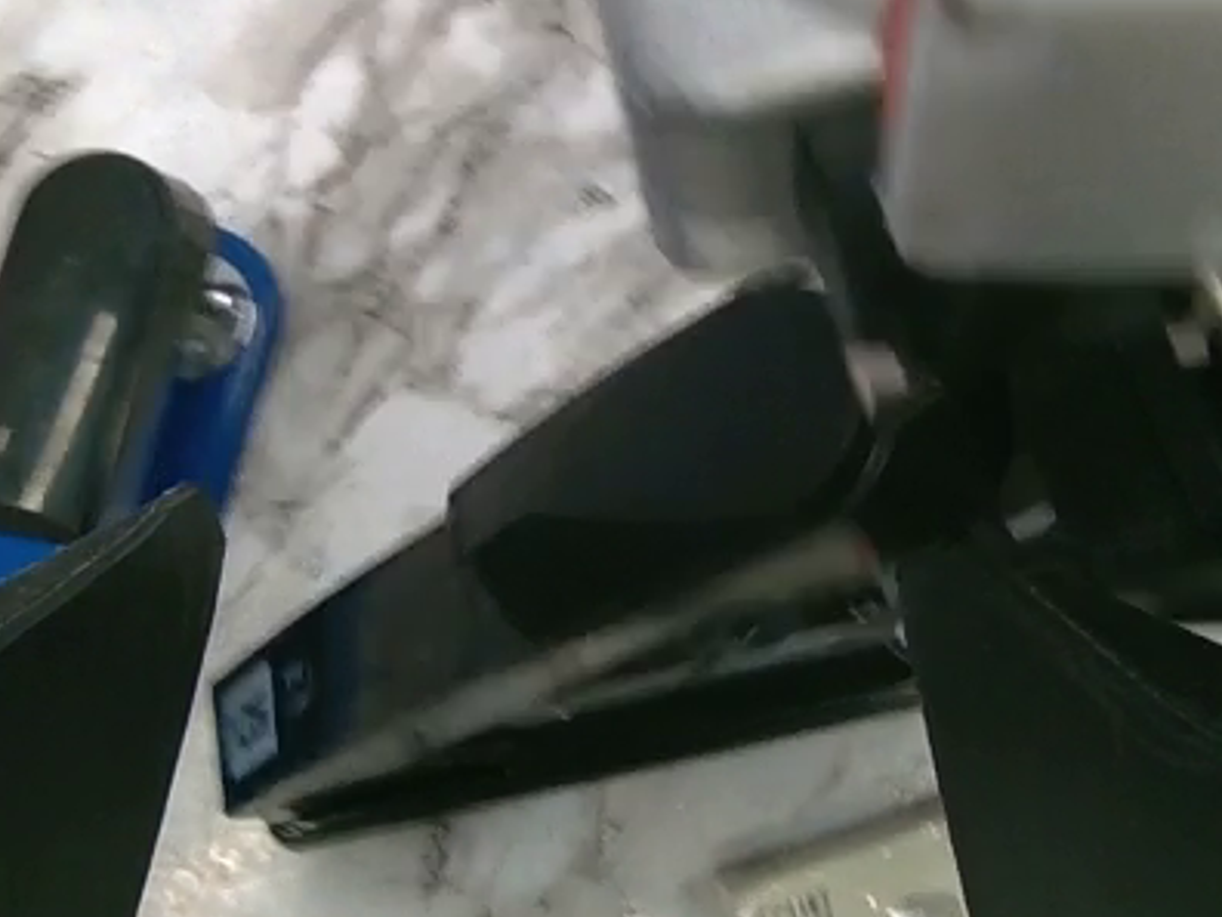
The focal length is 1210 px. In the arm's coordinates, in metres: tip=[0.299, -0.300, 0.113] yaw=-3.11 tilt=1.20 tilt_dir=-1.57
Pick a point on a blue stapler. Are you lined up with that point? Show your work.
Blue stapler: at (121, 362)
Spot straight below the gripper: (554, 536)
Gap right in the picture ≈ -0.069 m
Gap up in the picture ≈ 0.035 m
Picture right, in the arm's axes = (cos(yaw), sin(yaw)) = (cos(-3.11), sin(-3.11)) = (-1.000, -0.032)
Picture up, in the arm's axes = (-sin(yaw), cos(yaw)) = (0.032, -1.000)
Move = gap right · picture right + gap up · picture up = -0.069 · (-1.000, -0.032) + 0.035 · (0.032, -1.000) = (0.070, -0.033) m
Target = tip + move = (0.299, -0.300) + (0.070, -0.033) = (0.369, -0.333) m
Length of the move = √(0.070² + (-0.033)²) = 0.077 m
Lined up (within 0.02 m)? 0.077 ≥ 0.02, so no
